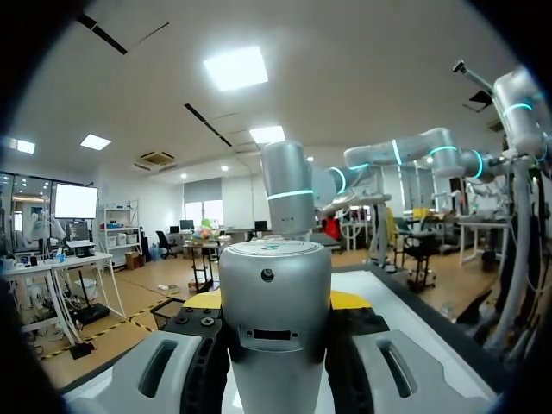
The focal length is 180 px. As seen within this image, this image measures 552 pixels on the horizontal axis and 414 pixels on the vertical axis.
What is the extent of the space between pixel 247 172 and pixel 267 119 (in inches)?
98.64

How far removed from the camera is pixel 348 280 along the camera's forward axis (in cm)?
62.9

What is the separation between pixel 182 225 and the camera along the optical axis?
199.14 inches

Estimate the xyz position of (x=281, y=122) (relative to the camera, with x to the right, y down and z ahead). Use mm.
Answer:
(21, -1572, 2864)

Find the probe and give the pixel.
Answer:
(276, 320)

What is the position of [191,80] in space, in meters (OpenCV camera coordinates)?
(-1.024, -1.525, 1.494)

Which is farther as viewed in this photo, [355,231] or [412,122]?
[355,231]

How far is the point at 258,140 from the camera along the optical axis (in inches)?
136.11

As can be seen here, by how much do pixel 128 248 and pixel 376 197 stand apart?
5.291 m

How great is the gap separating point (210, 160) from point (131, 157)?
6.565 ft

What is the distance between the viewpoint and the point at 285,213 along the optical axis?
1.158 feet

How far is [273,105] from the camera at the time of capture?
2342 millimetres

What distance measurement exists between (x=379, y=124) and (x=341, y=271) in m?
3.232

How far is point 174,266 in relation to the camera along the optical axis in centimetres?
371.0

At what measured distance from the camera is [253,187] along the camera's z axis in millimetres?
5058

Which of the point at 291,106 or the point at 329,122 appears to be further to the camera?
the point at 329,122

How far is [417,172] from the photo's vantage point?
12.288 feet

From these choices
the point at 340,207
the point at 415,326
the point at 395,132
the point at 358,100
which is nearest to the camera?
the point at 415,326
